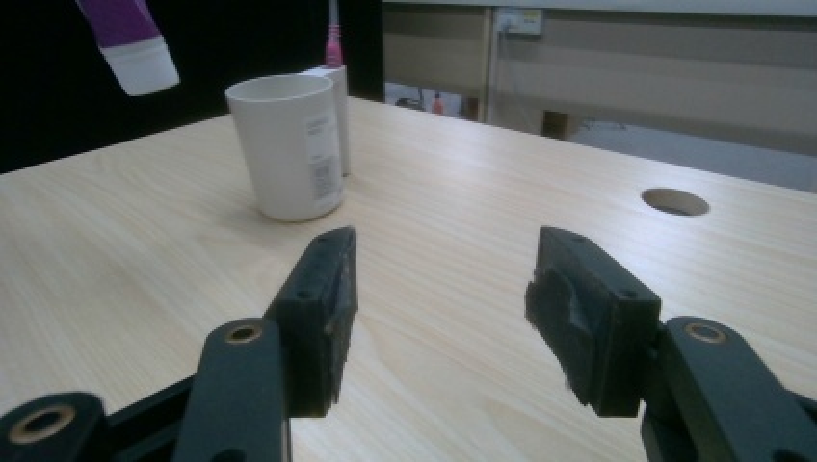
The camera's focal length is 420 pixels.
### If this photo were flipped vertically, which side of the white cup would the purple tube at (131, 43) appear on, left or right?
left

### Counting items across the picture from one side, which side, right or left, should you count from for the purple tube to be counted after the white cup?
right

